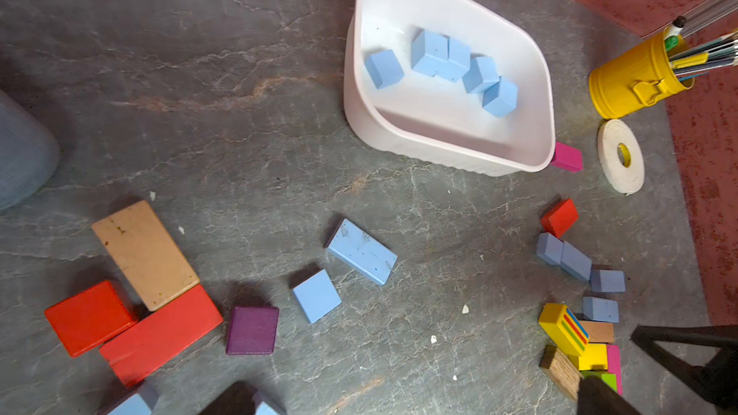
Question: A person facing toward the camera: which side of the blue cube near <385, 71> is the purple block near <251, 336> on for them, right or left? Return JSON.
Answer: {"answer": "right"}

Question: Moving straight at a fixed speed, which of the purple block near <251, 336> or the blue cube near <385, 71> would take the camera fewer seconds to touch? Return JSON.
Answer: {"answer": "the purple block"}

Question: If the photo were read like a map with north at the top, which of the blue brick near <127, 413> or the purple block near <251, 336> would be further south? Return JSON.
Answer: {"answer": "the blue brick"}

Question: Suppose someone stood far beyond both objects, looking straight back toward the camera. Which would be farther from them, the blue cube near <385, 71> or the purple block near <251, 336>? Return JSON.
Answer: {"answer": "the purple block"}

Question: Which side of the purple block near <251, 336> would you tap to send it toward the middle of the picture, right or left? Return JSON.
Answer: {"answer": "left"}

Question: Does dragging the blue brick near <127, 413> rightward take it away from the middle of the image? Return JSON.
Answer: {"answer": "no"}

